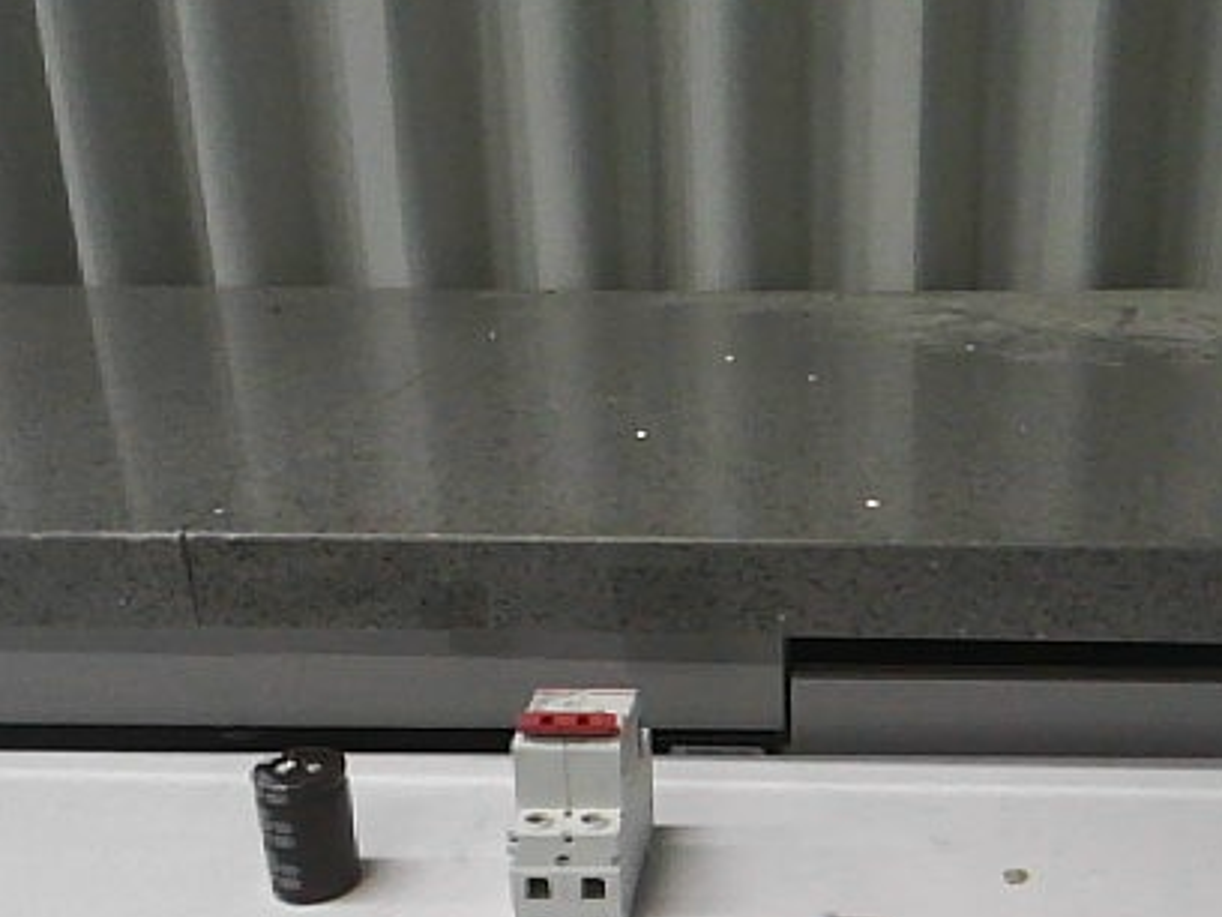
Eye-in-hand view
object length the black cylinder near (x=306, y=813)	51 mm
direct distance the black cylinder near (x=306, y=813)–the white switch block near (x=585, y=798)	96 mm
